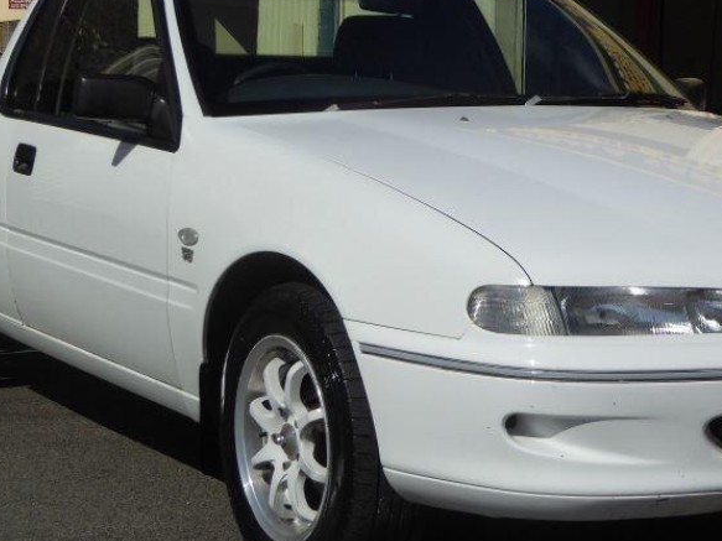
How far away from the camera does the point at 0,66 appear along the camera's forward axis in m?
5.77

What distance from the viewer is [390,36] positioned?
496cm

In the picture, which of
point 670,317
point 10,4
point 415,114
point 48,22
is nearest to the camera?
point 670,317

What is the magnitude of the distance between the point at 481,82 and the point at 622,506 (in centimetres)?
188

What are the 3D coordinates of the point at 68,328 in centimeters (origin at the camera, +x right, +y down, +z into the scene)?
(-90, 18, 504)

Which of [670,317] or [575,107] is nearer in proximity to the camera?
[670,317]

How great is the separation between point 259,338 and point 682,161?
116 centimetres

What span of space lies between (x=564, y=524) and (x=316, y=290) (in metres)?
1.15

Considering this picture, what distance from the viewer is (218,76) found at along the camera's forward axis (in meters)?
4.56

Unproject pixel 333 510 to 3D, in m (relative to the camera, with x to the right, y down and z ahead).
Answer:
(-0.06, 0.54, 3.68)

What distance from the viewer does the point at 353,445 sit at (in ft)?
11.7

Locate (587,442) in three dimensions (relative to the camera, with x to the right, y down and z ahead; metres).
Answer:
(0.47, 0.36, 3.31)

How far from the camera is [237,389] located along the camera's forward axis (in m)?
4.10

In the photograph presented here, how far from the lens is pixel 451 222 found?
348cm

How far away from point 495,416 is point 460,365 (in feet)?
0.42

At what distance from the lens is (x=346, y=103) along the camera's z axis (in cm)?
457

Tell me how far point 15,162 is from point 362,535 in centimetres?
224

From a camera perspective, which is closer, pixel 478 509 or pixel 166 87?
pixel 478 509

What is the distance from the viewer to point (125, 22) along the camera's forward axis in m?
5.26

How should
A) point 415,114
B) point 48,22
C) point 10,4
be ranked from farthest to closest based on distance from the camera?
point 10,4 → point 48,22 → point 415,114

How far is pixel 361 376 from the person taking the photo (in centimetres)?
357

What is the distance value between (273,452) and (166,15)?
56.7 inches

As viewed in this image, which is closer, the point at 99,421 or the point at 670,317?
the point at 670,317
